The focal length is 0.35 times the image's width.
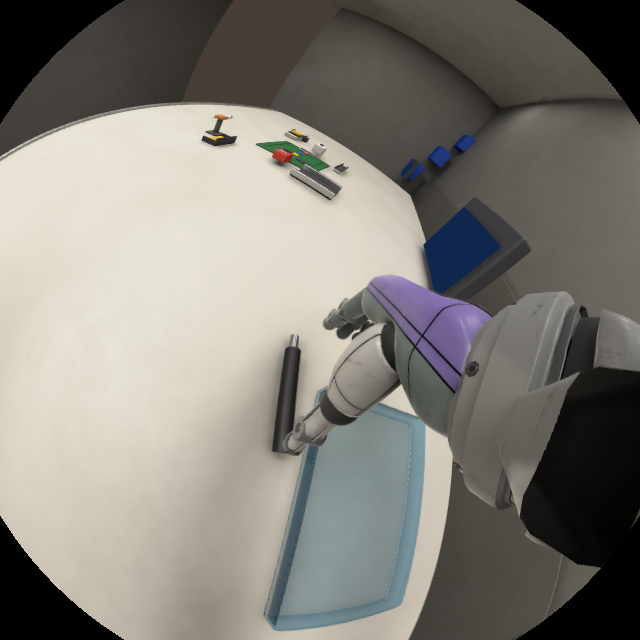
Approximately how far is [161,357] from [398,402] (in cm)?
33.2

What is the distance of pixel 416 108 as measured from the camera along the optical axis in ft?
6.770

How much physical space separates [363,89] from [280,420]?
13.268ft

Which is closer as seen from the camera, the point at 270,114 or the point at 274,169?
the point at 274,169

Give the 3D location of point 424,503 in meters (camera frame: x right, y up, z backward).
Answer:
(0.164, -0.288, -0.245)

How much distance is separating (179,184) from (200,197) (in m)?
0.064

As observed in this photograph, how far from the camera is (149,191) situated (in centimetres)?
27.7

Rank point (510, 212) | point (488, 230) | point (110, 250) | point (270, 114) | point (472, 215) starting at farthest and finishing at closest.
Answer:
point (270, 114) > point (510, 212) > point (472, 215) > point (488, 230) > point (110, 250)

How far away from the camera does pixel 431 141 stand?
2370mm

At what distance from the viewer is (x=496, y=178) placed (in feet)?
3.984

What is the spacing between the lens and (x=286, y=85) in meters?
2.195

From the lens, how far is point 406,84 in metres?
1.814

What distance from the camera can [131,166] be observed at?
0.909 feet

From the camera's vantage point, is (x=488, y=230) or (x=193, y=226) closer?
(x=193, y=226)

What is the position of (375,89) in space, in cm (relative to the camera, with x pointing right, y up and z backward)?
(82.0, 340.5, -201.5)

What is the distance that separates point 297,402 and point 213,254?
23.1 centimetres

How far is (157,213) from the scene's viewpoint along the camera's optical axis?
0.267 meters

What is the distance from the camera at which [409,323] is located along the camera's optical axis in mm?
76

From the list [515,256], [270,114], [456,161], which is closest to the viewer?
[515,256]

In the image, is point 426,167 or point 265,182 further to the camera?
point 426,167

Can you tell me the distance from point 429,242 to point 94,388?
984 millimetres

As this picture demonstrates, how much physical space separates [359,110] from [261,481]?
13.196ft

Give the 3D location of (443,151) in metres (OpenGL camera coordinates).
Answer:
(1.706, 2.327, -2.178)
